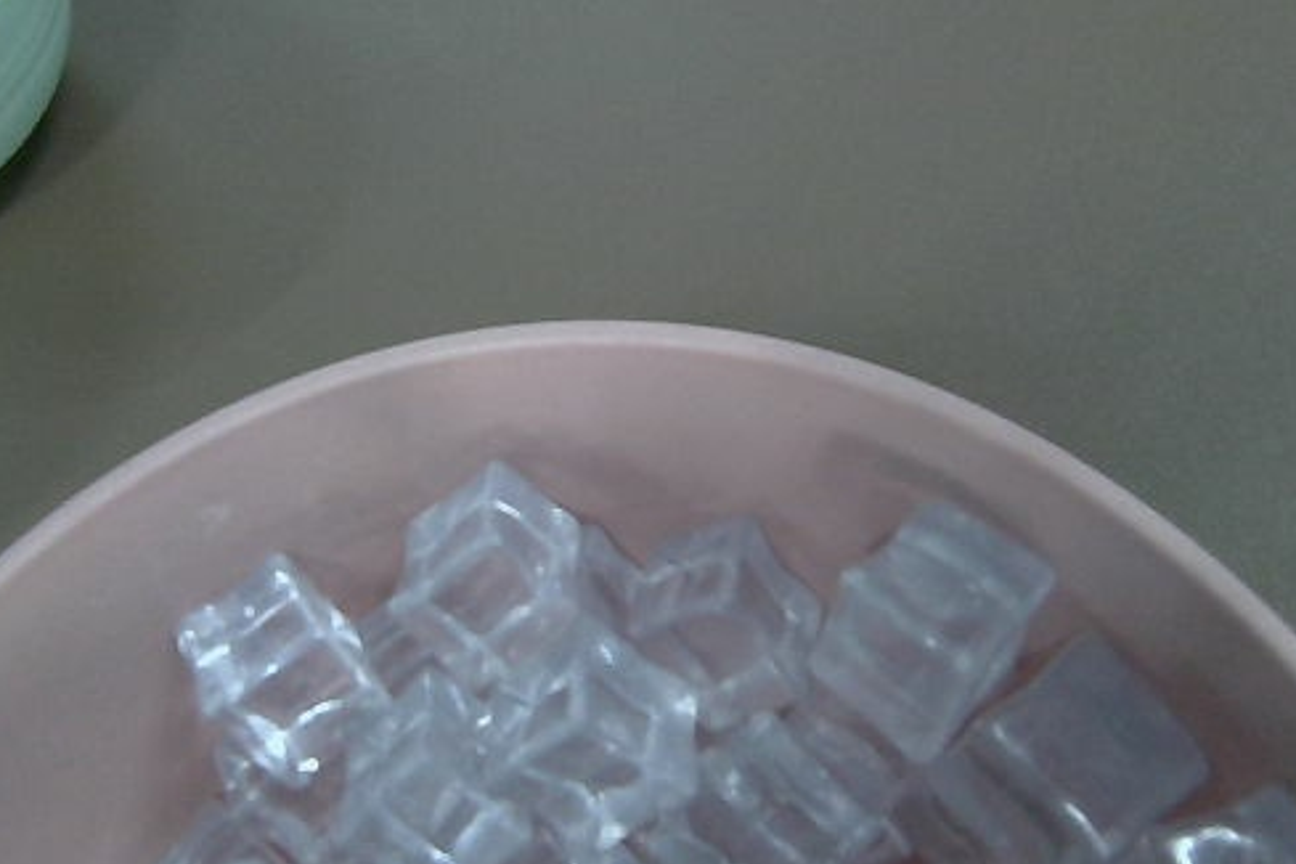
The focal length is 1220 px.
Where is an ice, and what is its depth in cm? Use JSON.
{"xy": [926, 629], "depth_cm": 15.9}
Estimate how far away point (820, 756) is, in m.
0.167
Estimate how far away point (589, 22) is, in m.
0.325
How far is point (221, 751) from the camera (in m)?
0.189
